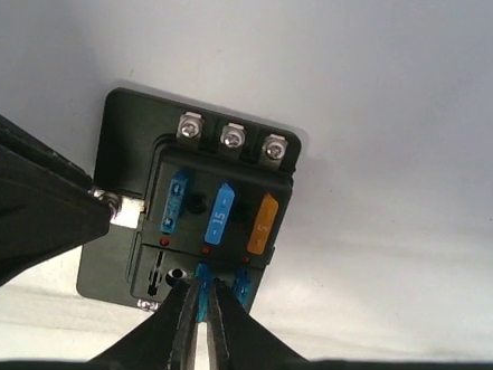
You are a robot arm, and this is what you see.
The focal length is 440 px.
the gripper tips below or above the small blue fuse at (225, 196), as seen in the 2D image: below
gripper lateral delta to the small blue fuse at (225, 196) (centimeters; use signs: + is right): 1
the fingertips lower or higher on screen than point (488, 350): higher
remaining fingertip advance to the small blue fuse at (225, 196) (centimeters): 2
